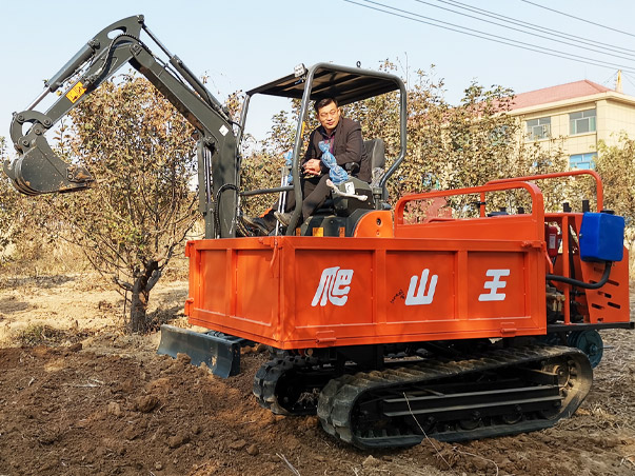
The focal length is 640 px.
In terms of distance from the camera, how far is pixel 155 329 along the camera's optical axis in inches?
342

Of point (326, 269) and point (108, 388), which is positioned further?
point (108, 388)

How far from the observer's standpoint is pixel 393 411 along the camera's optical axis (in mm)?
4494

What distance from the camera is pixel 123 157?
25.7 feet

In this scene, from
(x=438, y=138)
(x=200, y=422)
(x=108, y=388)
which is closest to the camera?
(x=200, y=422)

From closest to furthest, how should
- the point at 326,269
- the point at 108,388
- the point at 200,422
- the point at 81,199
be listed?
the point at 326,269, the point at 200,422, the point at 108,388, the point at 81,199

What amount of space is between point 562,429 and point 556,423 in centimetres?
7

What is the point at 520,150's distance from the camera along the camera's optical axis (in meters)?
11.7

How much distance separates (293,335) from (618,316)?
3.45m

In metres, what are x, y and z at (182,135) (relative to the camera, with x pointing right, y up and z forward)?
(-1.69, 1.29, 8.06)

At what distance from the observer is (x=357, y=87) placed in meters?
5.79

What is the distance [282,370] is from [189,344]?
0.83 meters

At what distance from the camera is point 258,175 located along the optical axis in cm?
900

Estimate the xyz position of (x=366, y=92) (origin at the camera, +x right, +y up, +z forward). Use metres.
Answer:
(0.46, 1.35, 5.92)

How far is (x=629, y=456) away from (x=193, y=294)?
3.46 m

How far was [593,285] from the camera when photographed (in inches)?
215

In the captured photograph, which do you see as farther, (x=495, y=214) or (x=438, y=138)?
(x=438, y=138)

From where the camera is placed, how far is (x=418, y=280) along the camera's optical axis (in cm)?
439

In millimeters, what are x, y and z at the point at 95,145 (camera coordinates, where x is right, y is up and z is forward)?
(-2738, 1135, 7906)

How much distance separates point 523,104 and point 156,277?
32791 mm

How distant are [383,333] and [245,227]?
1965 millimetres

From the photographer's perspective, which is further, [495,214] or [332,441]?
[495,214]

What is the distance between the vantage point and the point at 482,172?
32.3 ft
